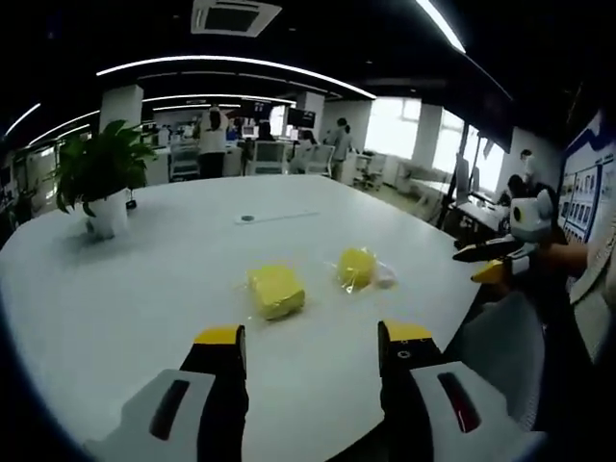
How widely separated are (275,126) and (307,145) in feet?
12.708

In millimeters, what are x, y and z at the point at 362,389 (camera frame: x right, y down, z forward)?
(66, 206, 201)

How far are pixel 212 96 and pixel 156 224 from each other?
21.607 ft

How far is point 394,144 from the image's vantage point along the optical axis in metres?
4.813

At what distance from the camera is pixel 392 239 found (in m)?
0.616

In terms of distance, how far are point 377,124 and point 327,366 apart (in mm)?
6092

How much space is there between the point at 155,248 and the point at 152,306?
0.200 metres

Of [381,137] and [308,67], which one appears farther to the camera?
[381,137]

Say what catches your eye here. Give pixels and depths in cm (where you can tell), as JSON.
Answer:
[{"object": "potted plant", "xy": [96, 178]}, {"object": "rounder block", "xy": [356, 267], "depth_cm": 39.6}, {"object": "square block", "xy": [276, 290], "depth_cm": 30.6}, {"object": "white table", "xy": [115, 289]}]

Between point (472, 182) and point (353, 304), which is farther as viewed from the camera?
point (472, 182)

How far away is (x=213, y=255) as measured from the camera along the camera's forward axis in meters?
0.420

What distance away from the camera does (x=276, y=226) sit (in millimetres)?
590

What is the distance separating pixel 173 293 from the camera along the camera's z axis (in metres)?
0.296

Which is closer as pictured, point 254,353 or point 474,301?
point 254,353

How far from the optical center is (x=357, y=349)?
0.262 m

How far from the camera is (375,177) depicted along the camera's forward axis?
4.685 metres

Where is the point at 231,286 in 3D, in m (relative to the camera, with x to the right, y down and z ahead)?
(-0.149, 0.102, 0.348)

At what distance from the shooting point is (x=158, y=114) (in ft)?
13.558
